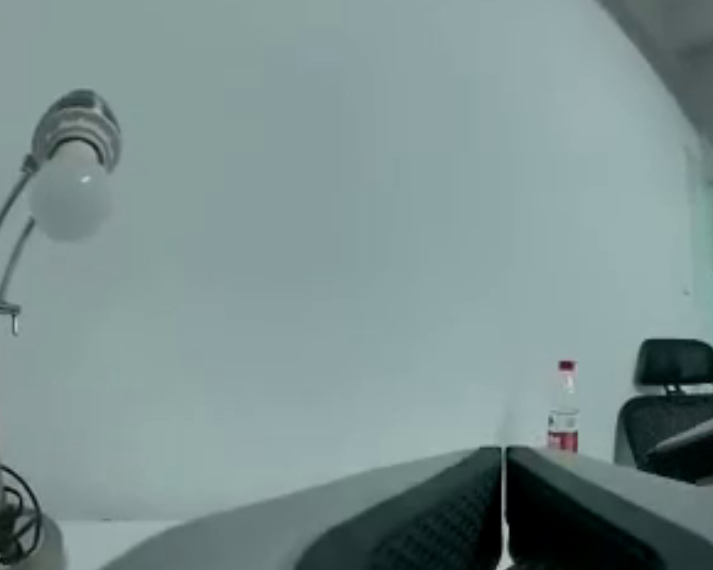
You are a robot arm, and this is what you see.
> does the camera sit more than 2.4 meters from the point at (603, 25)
nope
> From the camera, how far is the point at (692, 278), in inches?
around 49.9 inches
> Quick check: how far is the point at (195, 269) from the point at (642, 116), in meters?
around 1.598 meters
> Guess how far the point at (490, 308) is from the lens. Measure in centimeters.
around 70.5 centimeters
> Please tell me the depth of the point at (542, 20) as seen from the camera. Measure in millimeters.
around 834 millimeters
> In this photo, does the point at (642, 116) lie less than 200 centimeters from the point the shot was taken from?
yep
